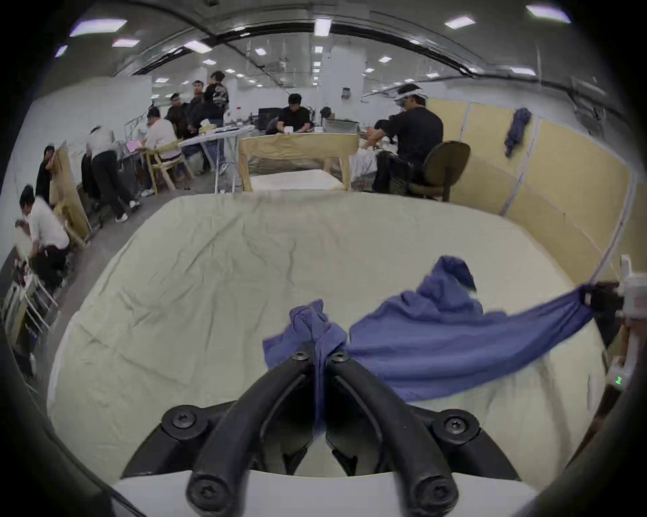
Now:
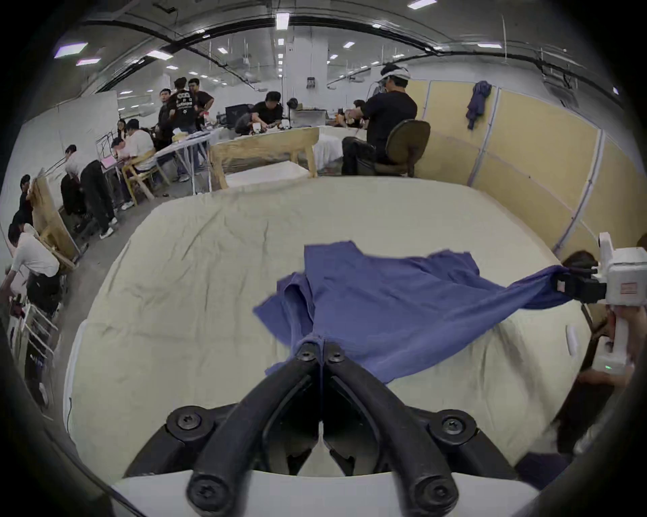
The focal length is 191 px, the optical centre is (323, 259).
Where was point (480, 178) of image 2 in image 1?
[514, 209]
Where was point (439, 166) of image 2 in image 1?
[473, 192]
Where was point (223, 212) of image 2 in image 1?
[243, 219]
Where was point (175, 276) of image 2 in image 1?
[175, 291]
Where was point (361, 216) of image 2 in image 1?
[403, 246]
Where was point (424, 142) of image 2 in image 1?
[462, 165]
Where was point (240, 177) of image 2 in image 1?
[266, 181]
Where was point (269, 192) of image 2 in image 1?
[297, 202]
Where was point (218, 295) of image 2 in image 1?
[224, 328]
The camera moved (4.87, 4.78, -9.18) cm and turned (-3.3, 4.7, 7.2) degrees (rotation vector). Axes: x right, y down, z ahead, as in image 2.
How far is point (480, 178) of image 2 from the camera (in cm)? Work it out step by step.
Match in image 1: (514, 209)
Lens distortion: too large to triangulate
Depth ≈ 123.7 cm
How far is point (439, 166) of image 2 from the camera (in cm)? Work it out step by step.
Match in image 1: (473, 192)
Lens distortion: too large to triangulate
Depth ≈ 170.5 cm
